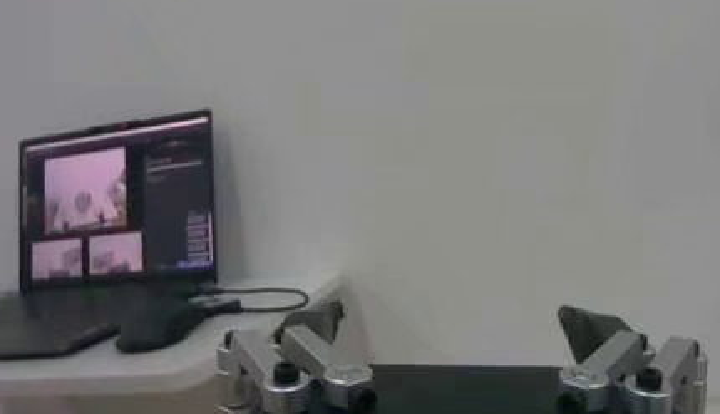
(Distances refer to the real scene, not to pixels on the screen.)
distance the point at x=365, y=334 and the point at x=89, y=146
Roughly is fine. Tell me briefly. Answer: Roughly 54 cm in a straight line.
distance from camera to the point at x=432, y=89? Roughly is fine. Answer in a sentence. Answer: Its depth is about 75 cm.
Can you tell how far the point at x=377, y=131 is from the camera? Roughly is fine. Tell me briefly. Answer: 79 cm, roughly.
Report the depth value at the point at x=714, y=163. Roughly is fine. Tell me briefly. Answer: Maybe 62 cm.
